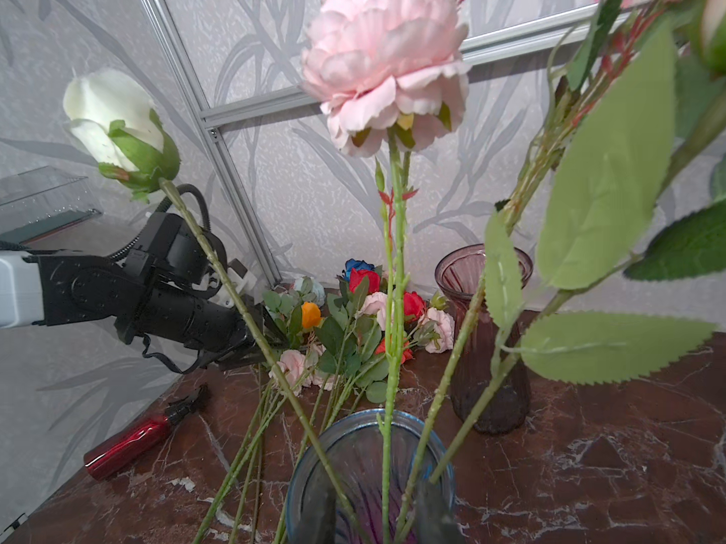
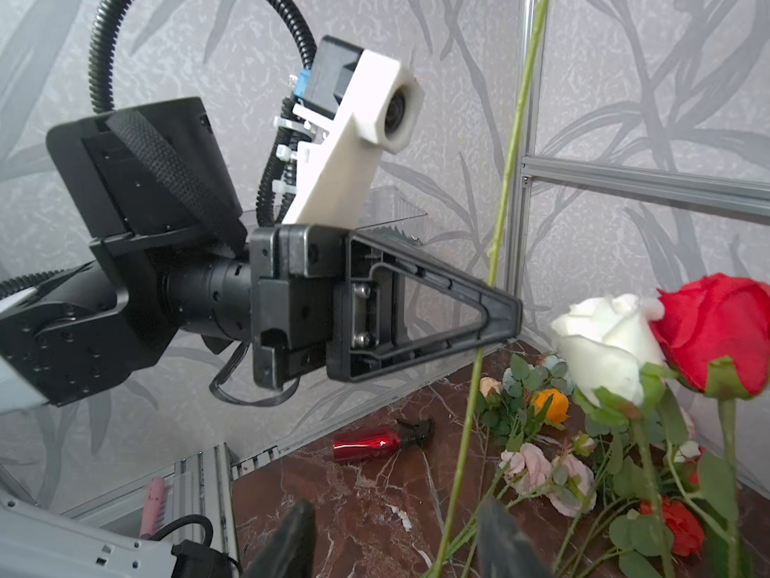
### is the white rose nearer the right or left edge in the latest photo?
Right

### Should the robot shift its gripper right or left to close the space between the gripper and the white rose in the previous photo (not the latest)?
Left

